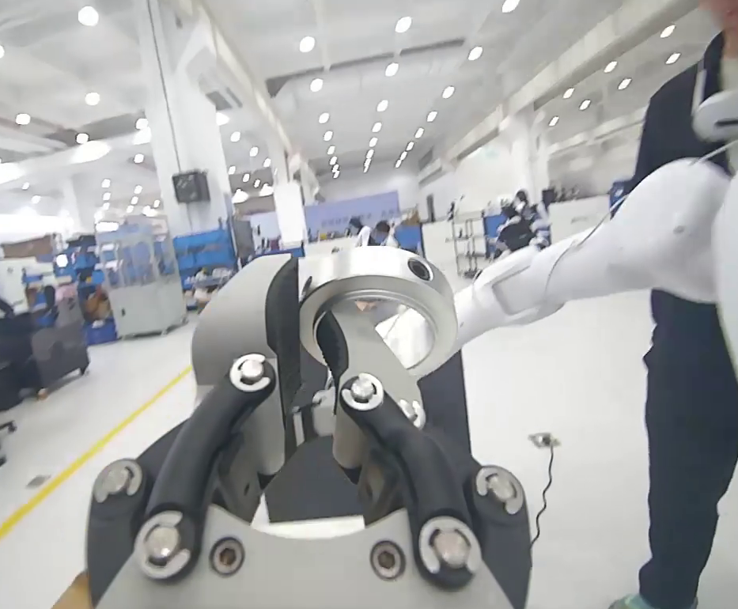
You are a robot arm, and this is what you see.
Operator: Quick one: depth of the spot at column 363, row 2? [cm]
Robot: Estimated at 529.8 cm.
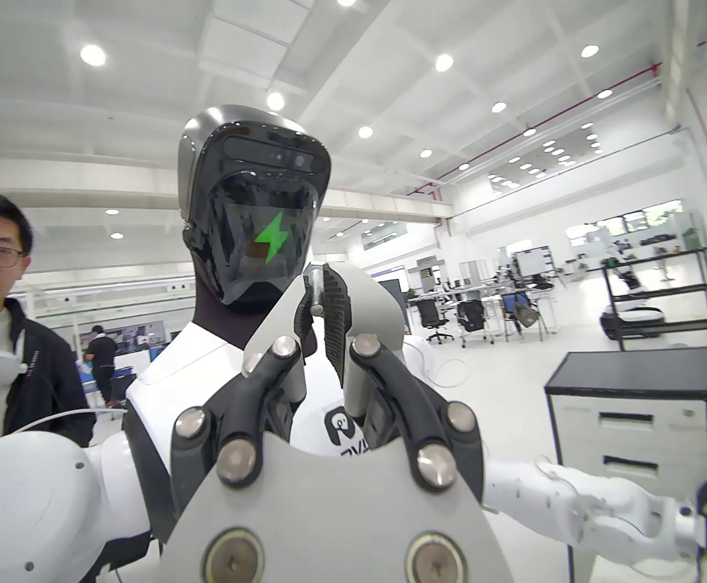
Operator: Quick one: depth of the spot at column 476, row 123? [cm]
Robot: Estimated at 496.4 cm.
